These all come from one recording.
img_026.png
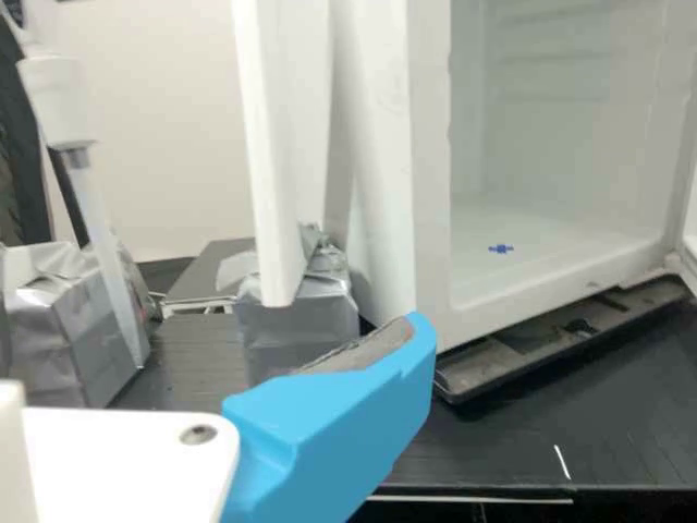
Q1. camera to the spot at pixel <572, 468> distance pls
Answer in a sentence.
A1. The camera sees the spot at pixel <572, 468> at a depth of 12.5 in.

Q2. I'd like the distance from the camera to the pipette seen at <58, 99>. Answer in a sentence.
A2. In camera coordinates, the pipette seen at <58, 99> has a depth of 12.5 in.

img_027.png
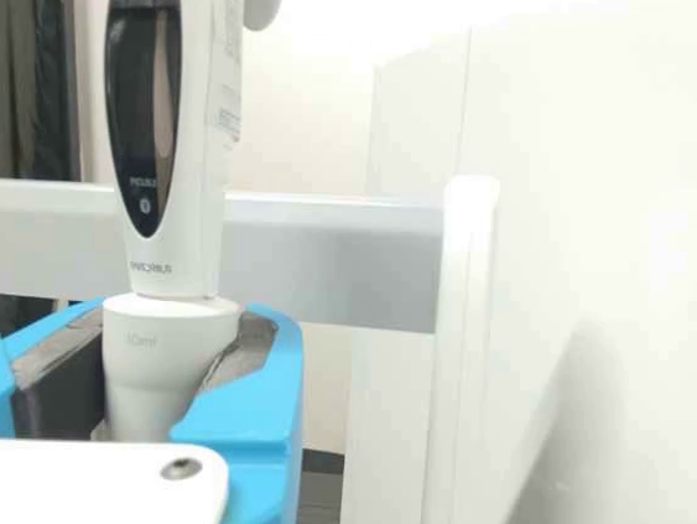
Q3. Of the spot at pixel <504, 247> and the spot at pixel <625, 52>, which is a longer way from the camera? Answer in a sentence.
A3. Out of the spot at pixel <504, 247> and the spot at pixel <625, 52>, the one further from the camera is the spot at pixel <504, 247>.

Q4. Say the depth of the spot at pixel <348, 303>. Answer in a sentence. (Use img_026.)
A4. From where the picture was taken, the spot at pixel <348, 303> is about 13.8 in away.

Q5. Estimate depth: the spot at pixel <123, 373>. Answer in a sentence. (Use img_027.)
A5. The image puts the spot at pixel <123, 373> at a depth of 4.2 in.

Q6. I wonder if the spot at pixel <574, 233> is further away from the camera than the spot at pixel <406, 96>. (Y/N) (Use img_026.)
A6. Y

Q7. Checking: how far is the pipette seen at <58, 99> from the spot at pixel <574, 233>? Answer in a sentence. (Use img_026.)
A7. In the real scene, the pipette seen at <58, 99> and the spot at pixel <574, 233> are separated by 19.1 in, point to point.

